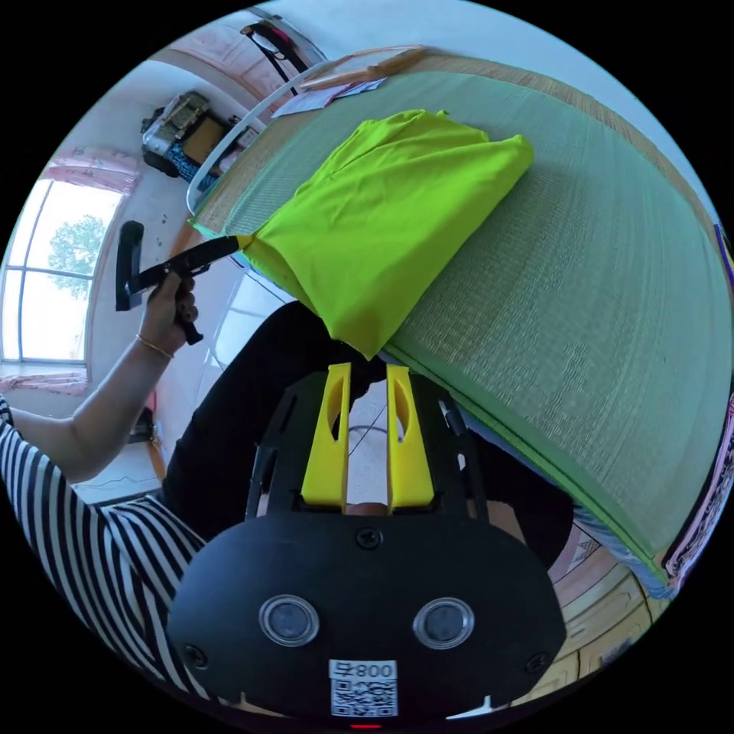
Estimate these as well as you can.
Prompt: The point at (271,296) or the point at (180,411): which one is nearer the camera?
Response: The point at (271,296) is in front.

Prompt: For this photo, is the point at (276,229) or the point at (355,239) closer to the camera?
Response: It looks like the point at (355,239) is nearer.

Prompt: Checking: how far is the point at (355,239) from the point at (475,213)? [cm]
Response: Just about 18.6 centimeters.

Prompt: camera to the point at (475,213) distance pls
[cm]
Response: 24.3 centimeters.

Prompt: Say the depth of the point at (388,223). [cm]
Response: Its depth is about 27.3 centimeters.

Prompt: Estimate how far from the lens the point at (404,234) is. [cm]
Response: Roughly 25.9 centimeters from the viewpoint.

